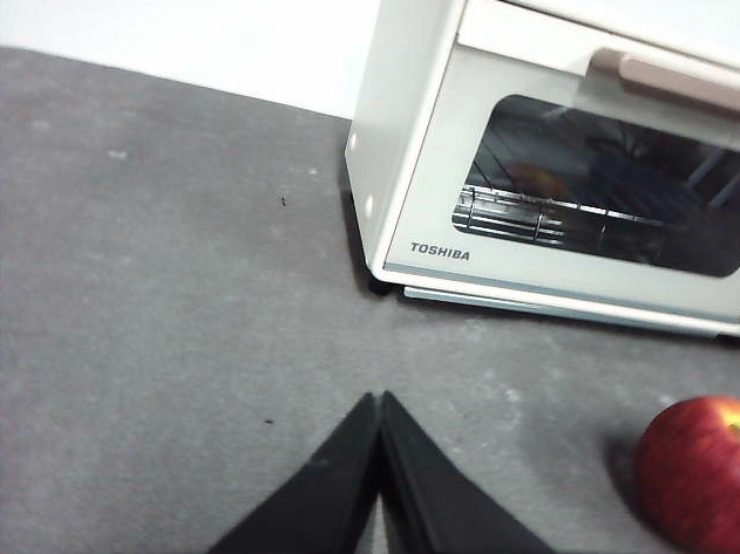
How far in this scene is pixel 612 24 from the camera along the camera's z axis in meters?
0.28

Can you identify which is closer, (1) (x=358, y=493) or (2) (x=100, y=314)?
(1) (x=358, y=493)

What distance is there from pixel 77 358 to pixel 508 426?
234mm

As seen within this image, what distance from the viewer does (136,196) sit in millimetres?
411

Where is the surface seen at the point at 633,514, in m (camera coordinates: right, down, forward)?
(0.140, 0.126, 0.281)

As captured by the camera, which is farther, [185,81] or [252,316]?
[185,81]

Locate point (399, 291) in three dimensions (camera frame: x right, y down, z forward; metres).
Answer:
(0.022, 0.010, 0.395)

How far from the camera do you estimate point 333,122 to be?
2.247ft

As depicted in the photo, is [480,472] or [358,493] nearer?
[358,493]

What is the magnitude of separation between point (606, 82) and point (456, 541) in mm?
292

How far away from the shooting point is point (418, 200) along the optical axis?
32.6 centimetres

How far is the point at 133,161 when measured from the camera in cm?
45.7

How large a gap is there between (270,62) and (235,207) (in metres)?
0.29

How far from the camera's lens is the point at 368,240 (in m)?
0.36

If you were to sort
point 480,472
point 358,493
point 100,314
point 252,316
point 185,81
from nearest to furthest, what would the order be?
1. point 358,493
2. point 480,472
3. point 100,314
4. point 252,316
5. point 185,81

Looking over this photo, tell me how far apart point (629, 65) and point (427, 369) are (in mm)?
199

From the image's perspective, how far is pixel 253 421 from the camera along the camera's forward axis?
0.27 meters

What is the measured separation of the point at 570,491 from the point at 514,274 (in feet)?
0.47

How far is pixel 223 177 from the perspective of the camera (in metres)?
0.47

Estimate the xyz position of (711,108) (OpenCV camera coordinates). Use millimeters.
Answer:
(191, -95, 297)

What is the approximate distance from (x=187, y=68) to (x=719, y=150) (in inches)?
21.83

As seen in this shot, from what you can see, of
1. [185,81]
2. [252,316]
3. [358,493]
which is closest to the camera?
[358,493]

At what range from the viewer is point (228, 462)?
244mm
